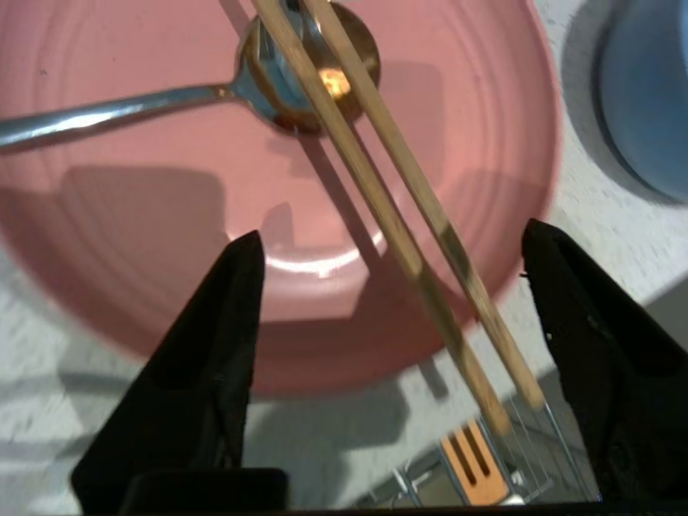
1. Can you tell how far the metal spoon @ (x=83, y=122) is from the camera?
16.7cm.
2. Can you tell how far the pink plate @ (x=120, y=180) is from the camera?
17.1cm.
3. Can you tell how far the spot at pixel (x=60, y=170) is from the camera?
16.4cm.
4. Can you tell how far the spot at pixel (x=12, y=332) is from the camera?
16.8cm.
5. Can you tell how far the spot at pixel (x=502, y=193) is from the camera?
18.6cm.
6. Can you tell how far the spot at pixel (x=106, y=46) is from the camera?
17.3cm.
